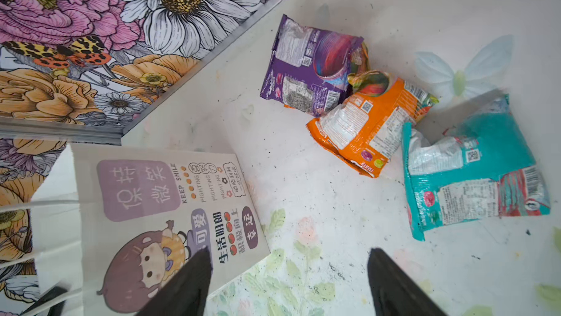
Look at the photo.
Along the tool's pointing axis, how far past the tip is the orange packet at [357, 130], in centimetres? Use a full sentence.
In the gripper's forward direction, the gap from the tips to the orange packet at [357, 130] measures 18.8 cm.
what's the in-plane offset to the purple packet at [316, 57] from the tool tip's line
I need it in centimetres. Use a full sentence.
For the TCP to aim directly at the purple packet at [316, 57], the required in-plane correction is 4.4 cm right and 5.5 cm up.
fingertips—the teal packet at [472, 176] distance, in centimetres? Use a full sentence.
The distance from the fingertips to the teal packet at [472, 176] is 24.5 cm.
Suppose you drive the end effector forward by 50 cm. Would you still come up short of the purple packet at [316, 57]? Reply YES or NO.
NO
Could you tell me how far to the left or right the orange packet at [357, 130] is from the fingers, in centimetres? Use a full sentence.
With respect to the gripper tips, the lateral displacement of the orange packet at [357, 130] is 9.4 cm right.
